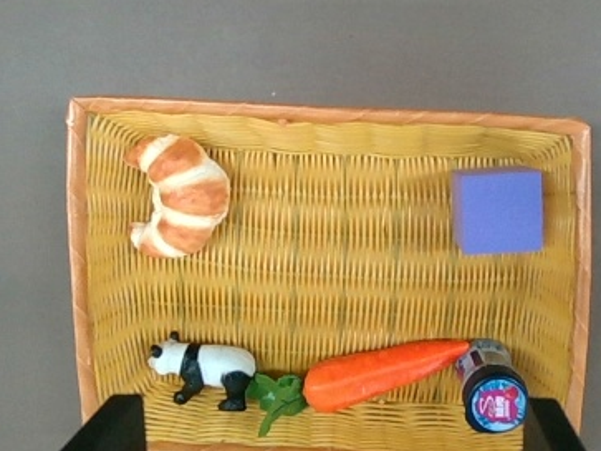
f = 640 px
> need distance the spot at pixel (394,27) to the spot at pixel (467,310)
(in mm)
247 mm
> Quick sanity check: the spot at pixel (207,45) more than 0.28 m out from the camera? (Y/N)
Y
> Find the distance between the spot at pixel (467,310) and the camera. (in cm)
54.2 cm
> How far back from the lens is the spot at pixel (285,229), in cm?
55.0 cm
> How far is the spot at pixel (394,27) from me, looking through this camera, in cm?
52.0 cm
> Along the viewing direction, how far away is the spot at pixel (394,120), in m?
0.470 m
